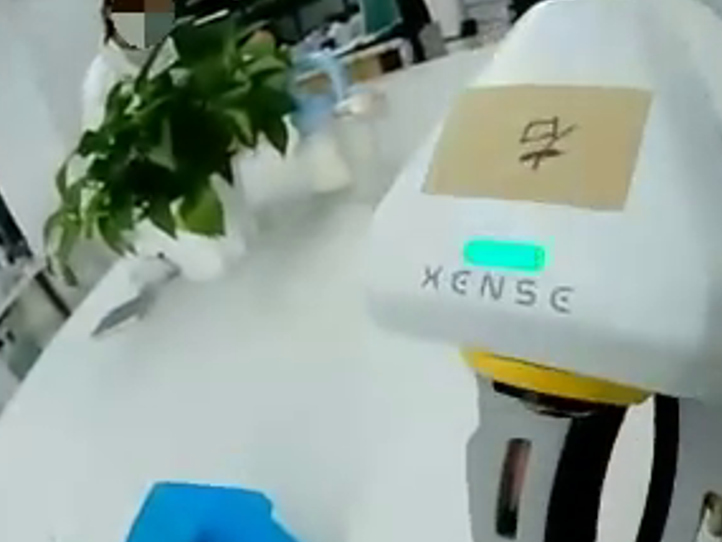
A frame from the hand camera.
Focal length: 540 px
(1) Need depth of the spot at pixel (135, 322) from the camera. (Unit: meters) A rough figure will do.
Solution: It's 0.78 m away.
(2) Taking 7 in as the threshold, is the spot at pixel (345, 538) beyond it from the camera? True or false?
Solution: True
